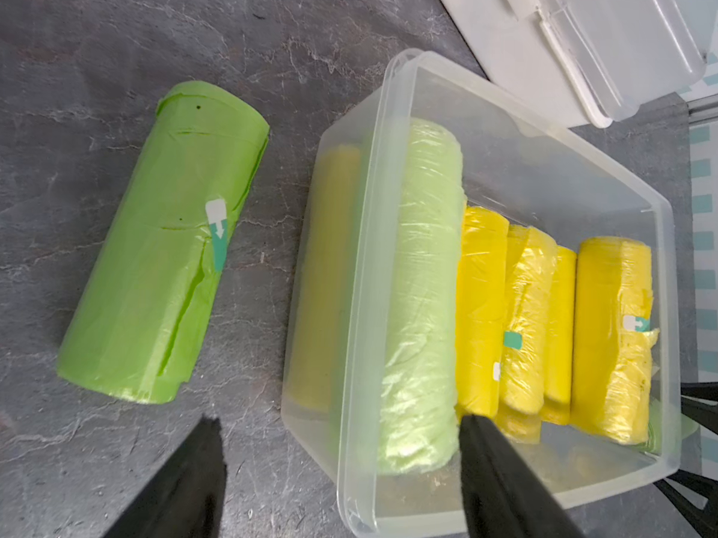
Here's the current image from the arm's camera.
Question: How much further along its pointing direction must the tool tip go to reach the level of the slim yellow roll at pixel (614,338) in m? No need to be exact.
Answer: roughly 0.16 m

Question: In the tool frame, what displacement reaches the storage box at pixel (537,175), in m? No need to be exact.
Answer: 0.15 m right, then 0.02 m down, then 0.22 m forward

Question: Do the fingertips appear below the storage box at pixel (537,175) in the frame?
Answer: yes

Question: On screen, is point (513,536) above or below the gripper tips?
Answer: below

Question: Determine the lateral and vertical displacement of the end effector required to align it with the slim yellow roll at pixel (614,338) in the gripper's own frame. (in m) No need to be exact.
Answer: 0.20 m right, then 0.12 m down

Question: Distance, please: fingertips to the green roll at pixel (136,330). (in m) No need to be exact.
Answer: roughly 0.10 m

